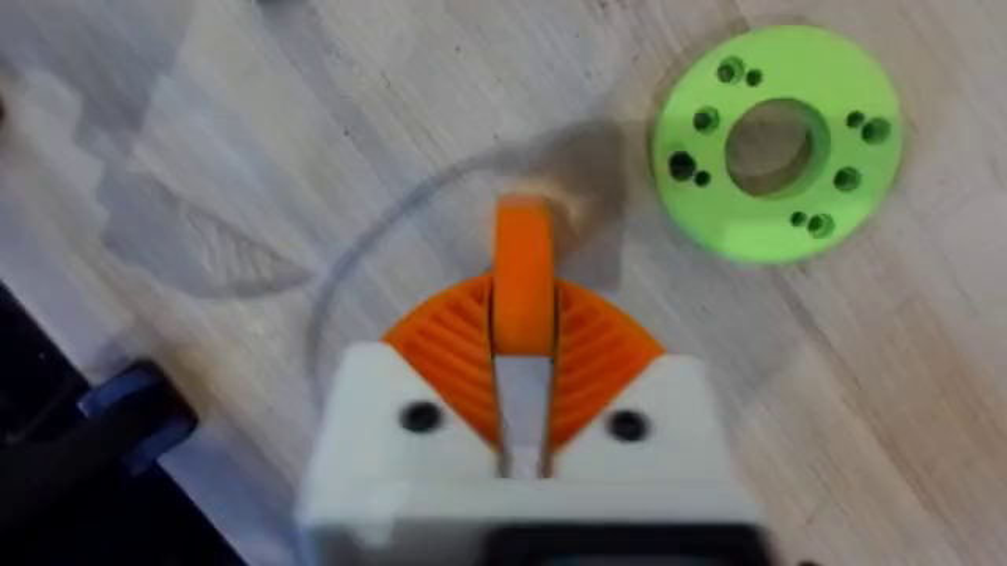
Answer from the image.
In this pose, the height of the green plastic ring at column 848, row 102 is 0.020 meters.
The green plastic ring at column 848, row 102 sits 0.211 meters from the camera.
